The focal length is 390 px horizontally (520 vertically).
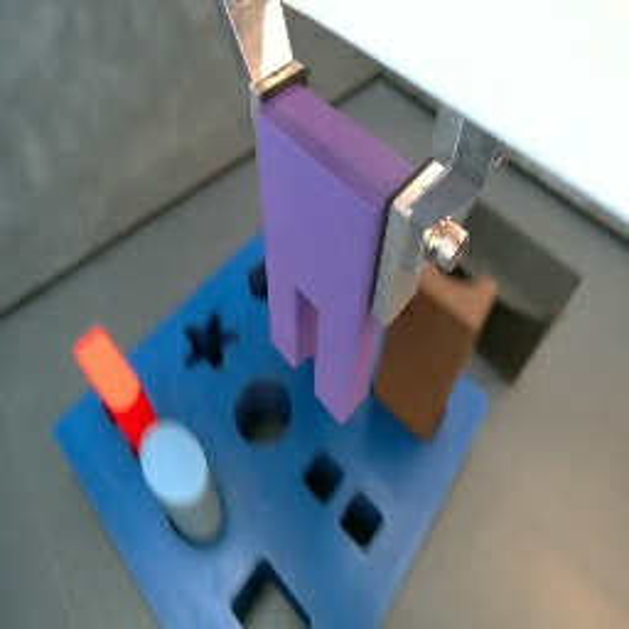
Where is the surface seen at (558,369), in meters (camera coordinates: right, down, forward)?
(0.237, 0.037, 0.358)

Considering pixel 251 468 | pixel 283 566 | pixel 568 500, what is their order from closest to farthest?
pixel 283 566 → pixel 251 468 → pixel 568 500

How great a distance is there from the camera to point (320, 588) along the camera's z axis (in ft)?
0.744

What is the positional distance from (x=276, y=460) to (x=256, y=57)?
0.633ft

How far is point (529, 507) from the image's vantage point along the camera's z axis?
29.8cm

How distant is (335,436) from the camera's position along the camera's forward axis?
272 mm

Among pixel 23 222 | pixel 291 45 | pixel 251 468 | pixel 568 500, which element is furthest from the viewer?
pixel 291 45

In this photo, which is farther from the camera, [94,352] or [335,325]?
[94,352]

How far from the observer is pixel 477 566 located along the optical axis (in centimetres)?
27.8

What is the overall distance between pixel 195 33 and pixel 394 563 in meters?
0.474

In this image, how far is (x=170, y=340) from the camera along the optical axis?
0.311m

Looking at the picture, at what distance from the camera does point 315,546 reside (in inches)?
9.36

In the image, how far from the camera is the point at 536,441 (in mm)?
324

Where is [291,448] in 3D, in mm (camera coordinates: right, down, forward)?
(-11, 68, 268)

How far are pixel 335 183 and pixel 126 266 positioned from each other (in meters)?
0.364

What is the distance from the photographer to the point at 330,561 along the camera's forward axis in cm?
23.4

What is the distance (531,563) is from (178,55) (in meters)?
0.517

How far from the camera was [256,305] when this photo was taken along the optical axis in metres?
0.328

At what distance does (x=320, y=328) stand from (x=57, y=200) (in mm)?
370

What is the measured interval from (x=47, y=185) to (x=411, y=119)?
46.6 cm

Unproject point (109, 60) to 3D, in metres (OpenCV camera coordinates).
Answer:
(-0.216, -0.211, 0.417)

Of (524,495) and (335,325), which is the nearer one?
(335,325)

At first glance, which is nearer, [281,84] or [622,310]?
[281,84]
